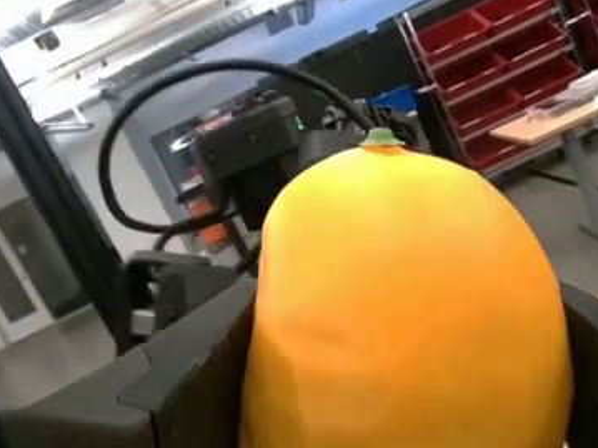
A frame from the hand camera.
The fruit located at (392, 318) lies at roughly 0.08 meters from the camera.
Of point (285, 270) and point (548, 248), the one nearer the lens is point (285, 270).
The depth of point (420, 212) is 0.08 meters.
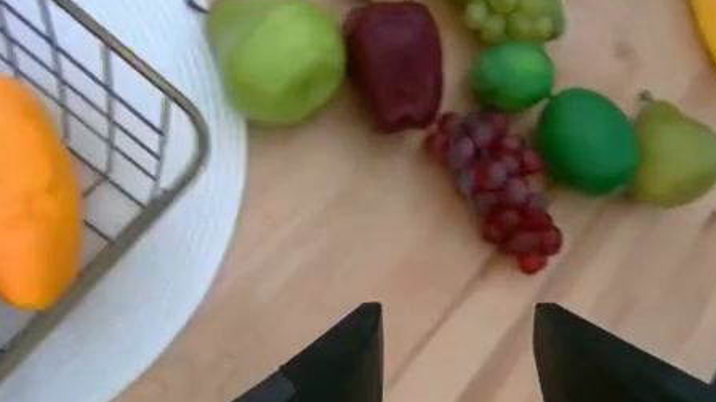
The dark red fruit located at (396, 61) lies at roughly 0.32 meters from the camera.
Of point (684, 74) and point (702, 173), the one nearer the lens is point (702, 173).
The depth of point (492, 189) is 0.34 meters.
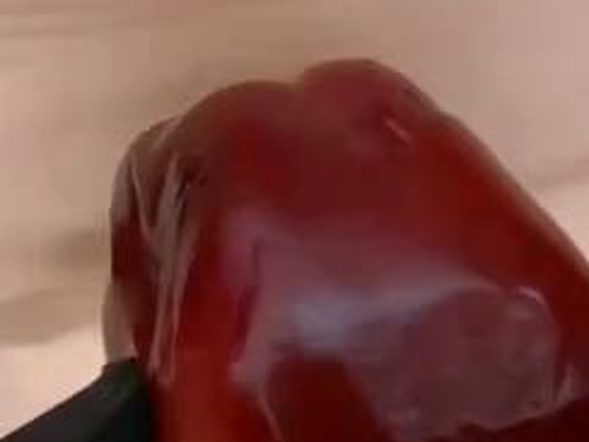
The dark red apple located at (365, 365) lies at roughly 0.08 meters from the camera.
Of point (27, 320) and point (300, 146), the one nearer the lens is point (300, 146).
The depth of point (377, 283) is 0.08 meters.
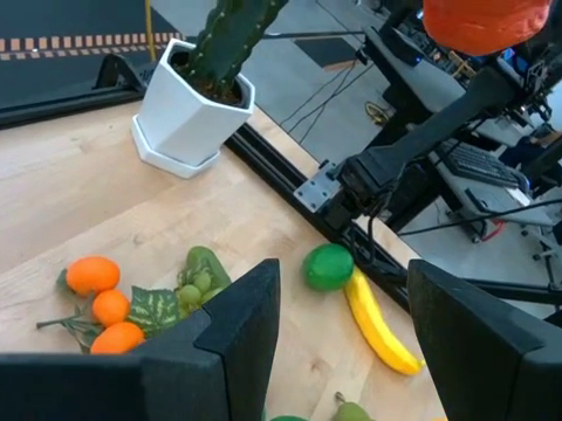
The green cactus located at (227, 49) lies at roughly 0.46 meters from the camera.
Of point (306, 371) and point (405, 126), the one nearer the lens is point (306, 371).
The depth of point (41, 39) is 1.84 meters.
